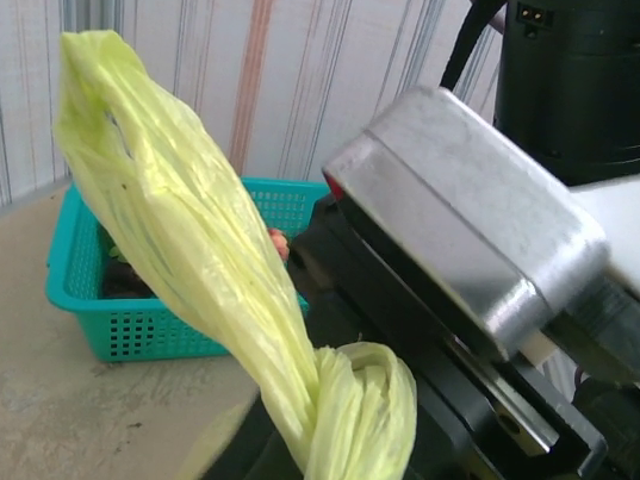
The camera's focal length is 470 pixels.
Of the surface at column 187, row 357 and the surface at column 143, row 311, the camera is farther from the surface at column 187, row 357.
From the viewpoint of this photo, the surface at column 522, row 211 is 6.6cm away.
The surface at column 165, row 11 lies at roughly 66.5cm from the camera.
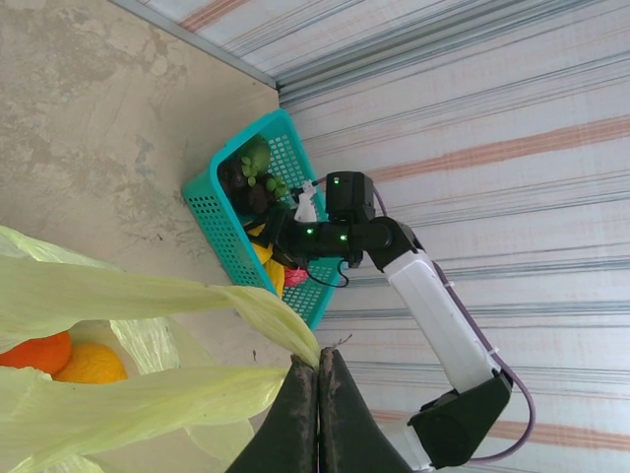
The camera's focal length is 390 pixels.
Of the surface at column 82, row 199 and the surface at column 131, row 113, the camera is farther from the surface at column 131, row 113.
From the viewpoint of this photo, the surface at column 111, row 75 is 51.4cm away.
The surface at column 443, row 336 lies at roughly 47.0cm from the camera.
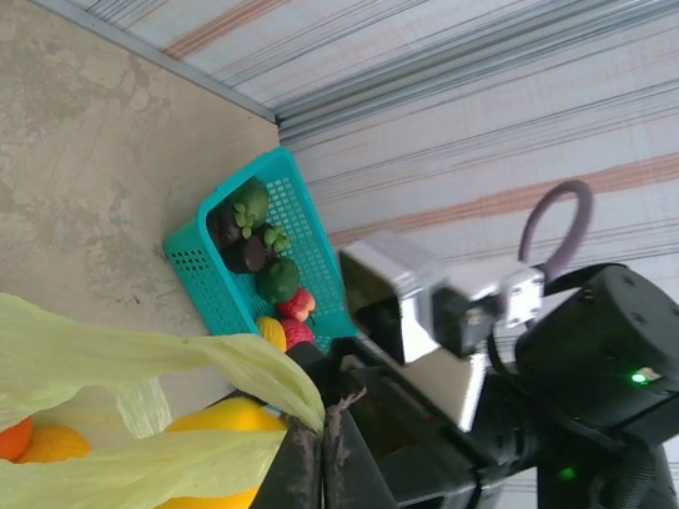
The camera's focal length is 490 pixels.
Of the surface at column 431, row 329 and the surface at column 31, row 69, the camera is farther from the surface at column 31, row 69.
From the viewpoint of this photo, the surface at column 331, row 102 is 92.3cm away.
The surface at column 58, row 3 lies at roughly 55.4cm from the camera.
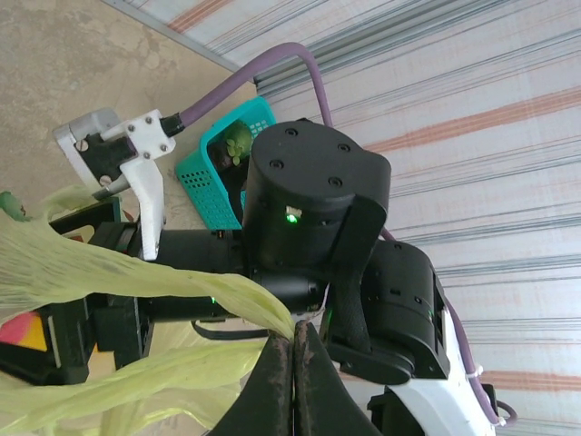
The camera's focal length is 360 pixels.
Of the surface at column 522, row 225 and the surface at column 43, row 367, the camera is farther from the surface at column 522, row 225.
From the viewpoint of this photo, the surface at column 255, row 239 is 18.5cm away.
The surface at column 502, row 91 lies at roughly 70.3cm from the camera.
